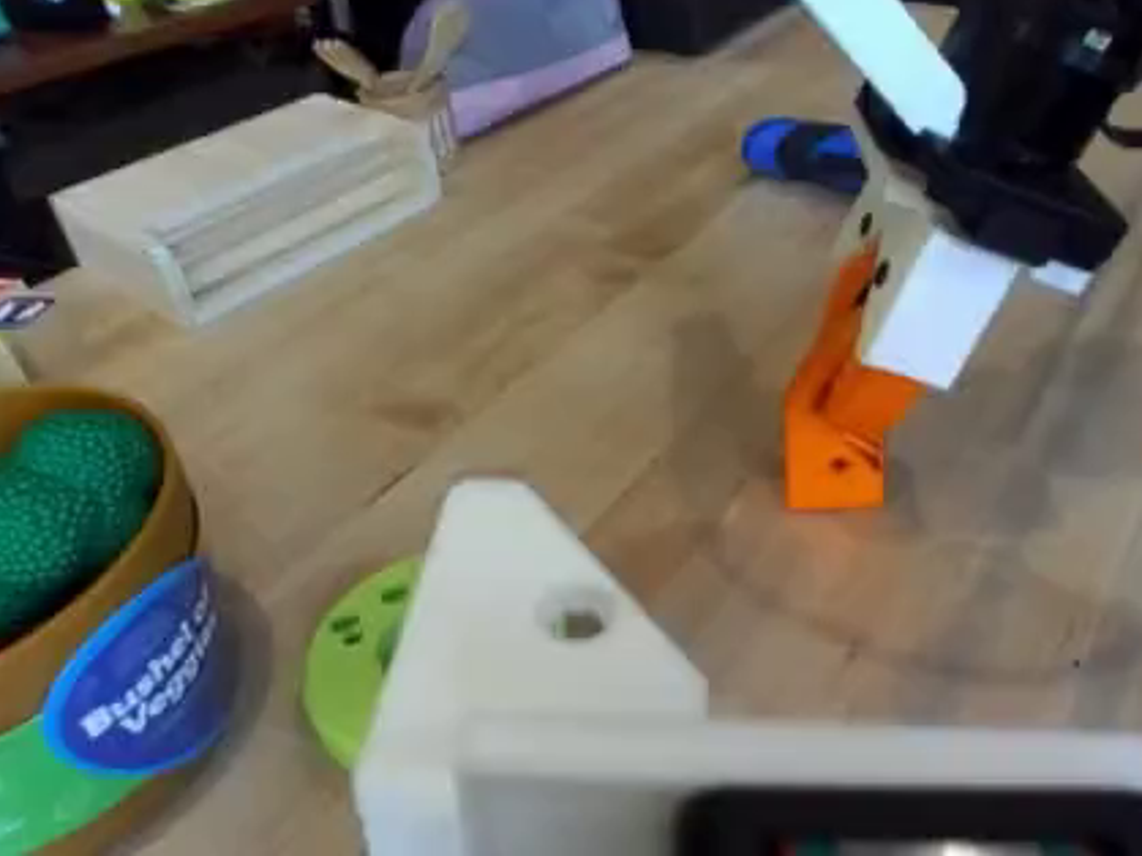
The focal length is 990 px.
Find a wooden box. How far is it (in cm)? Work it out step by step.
Position in the image: (213, 219)
Edge pixels: (96, 272), (430, 143)
Apparent size = √((430 − 96)² + (272 − 143)²) = 358 px
True size ≈ 20.4 cm
Depth = focal length × true size ÷ apparent size = 990 × 20.4 ÷ 358 = 56.4 cm
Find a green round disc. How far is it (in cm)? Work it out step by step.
Position in the image: (355, 642)
Edge pixels: (321, 738), (376, 573)
Apparent size = √((376 − 321)² + (738 − 573)²) = 174 px
True size ≈ 6.2 cm
Depth = focal length × true size ÷ apparent size = 990 × 6.2 ÷ 174 = 35.3 cm
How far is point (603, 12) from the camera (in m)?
0.809
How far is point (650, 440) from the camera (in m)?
0.451
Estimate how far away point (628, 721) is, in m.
0.090
